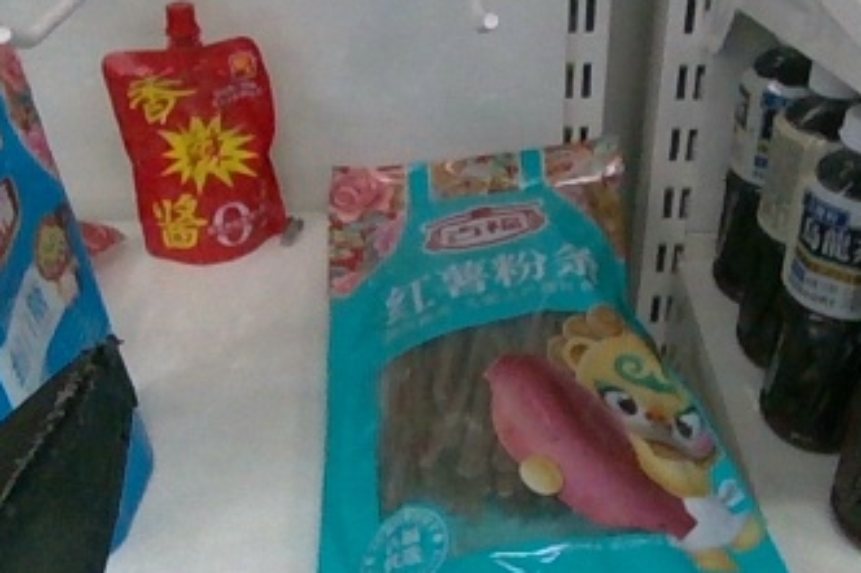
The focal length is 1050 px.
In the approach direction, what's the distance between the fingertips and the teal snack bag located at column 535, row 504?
24 cm

